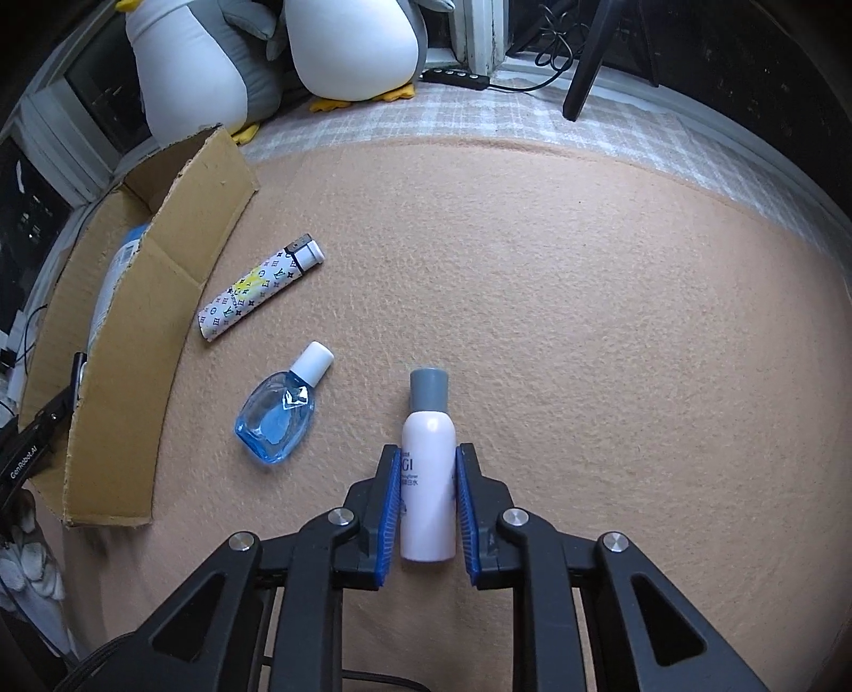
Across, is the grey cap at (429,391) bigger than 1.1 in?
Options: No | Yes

No

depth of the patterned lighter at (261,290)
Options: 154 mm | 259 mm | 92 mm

154 mm

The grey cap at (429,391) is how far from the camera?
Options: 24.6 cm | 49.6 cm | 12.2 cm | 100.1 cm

12.2 cm

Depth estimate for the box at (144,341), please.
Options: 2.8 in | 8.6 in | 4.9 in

4.9 in

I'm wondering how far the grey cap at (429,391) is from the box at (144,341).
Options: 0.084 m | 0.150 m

0.150 m

